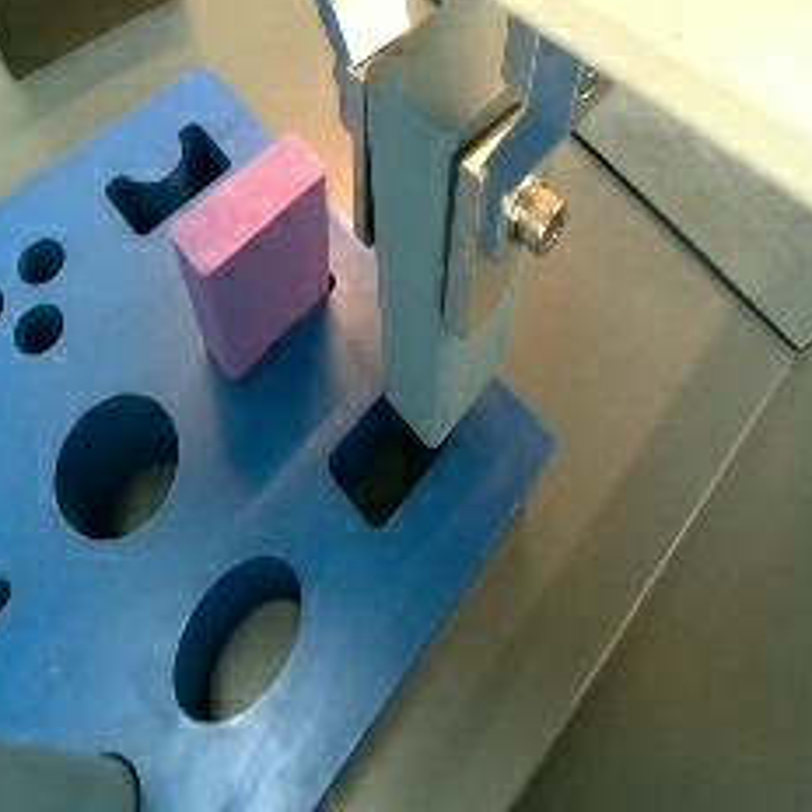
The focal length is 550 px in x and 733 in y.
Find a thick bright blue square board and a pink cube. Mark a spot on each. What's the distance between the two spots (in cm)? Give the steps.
Thick bright blue square board: at (96, 645), depth: about 17.3 cm
Pink cube: at (250, 250), depth: about 17.9 cm
Offset across the image: about 10.7 cm
Depth offset = 17.9 - 17.3 = 0.6 cm
Total distance = sqrt(offset across the image^2 + depth offset^2) = sqrt(10.7^2 + 0.6^2) = 10.7 cm
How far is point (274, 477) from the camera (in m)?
0.199
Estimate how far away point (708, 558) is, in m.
0.228
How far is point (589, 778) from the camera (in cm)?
19.0
